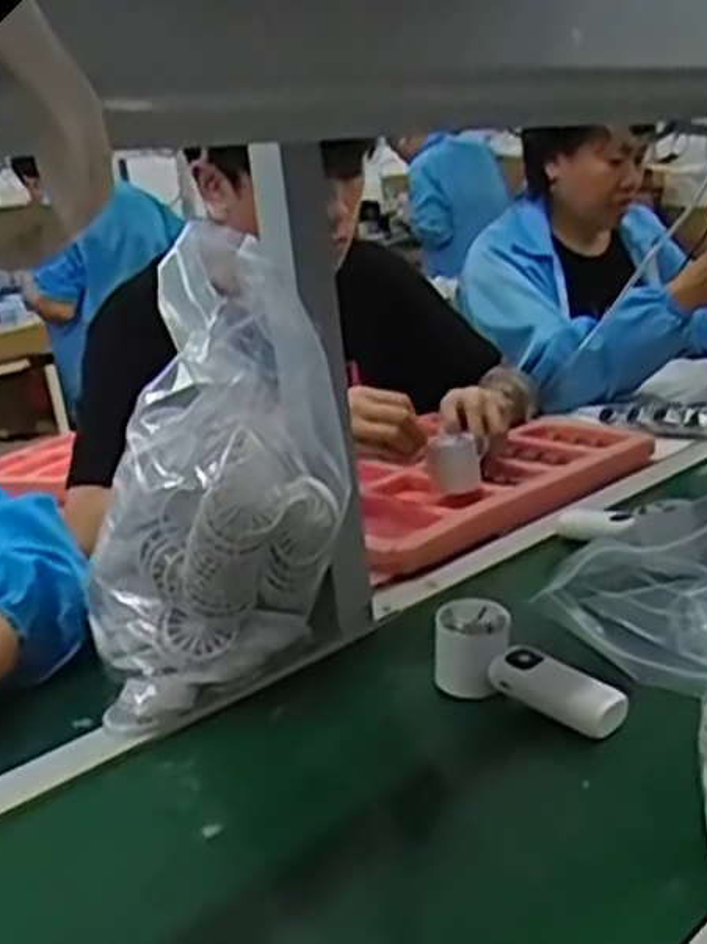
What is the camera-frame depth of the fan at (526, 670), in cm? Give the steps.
Edges: (434, 638), (626, 696)
Real size across the line of sight ≈ 14.1 cm
Size in pixels = √((626 − 434)² + (696 − 638)²) = 201 px
Focal length ≈ 1070 px
Distance = focal length × real size ÷ size in pixels = 1070 × 14.1 ÷ 201 = 75.1 cm
